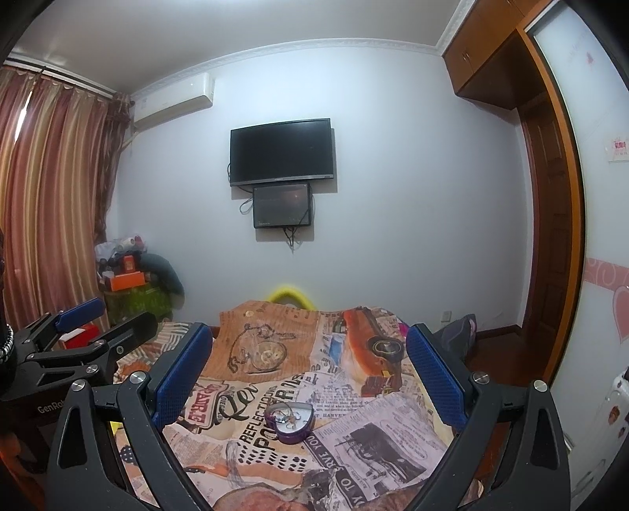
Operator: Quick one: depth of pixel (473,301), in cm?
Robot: 159.8
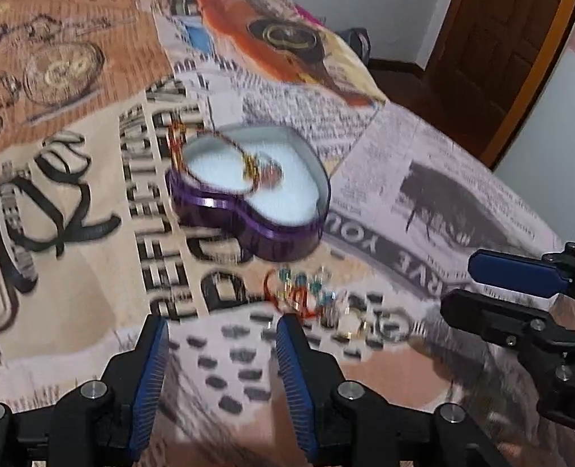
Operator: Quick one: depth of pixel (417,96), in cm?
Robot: 187.7
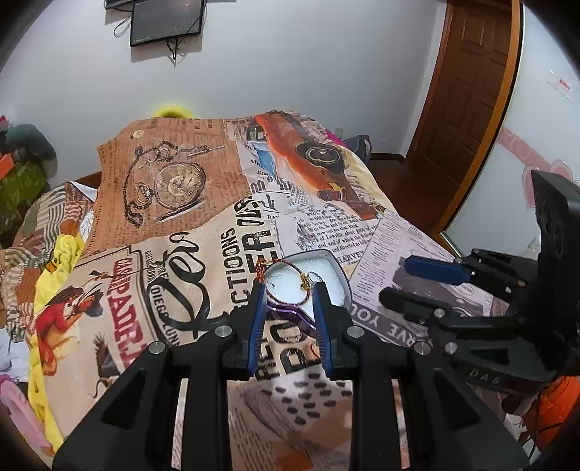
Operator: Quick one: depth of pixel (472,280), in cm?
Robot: 13.2
